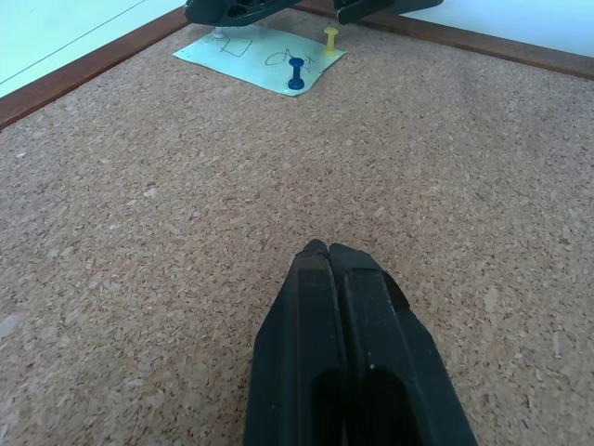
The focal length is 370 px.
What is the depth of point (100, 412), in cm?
8.3
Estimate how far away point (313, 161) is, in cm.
13.6
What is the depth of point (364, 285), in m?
0.074
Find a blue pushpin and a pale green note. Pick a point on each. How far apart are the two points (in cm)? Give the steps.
Blue pushpin: at (295, 76), depth ≈ 16.3 cm
Pale green note: at (260, 60), depth ≈ 18.3 cm
Gap across the image ≈ 2.4 cm
Depth gap = 18.3 − 16.3 = 2.0 cm
Straight-line distance = √(gap across the image² + depth gap²) = √(2.4² + 2.0²) = 3.1 cm
